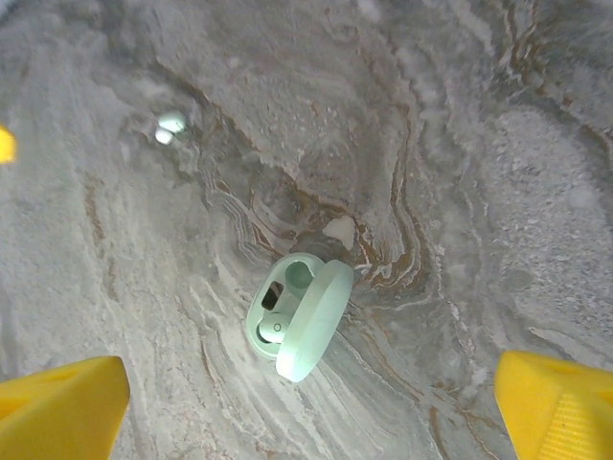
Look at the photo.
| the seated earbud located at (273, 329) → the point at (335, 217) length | 3.1 inches |
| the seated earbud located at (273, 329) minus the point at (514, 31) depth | -1.9 inches |
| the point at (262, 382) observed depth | 8.2 inches |
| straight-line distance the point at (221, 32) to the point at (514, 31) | 9.1 inches |
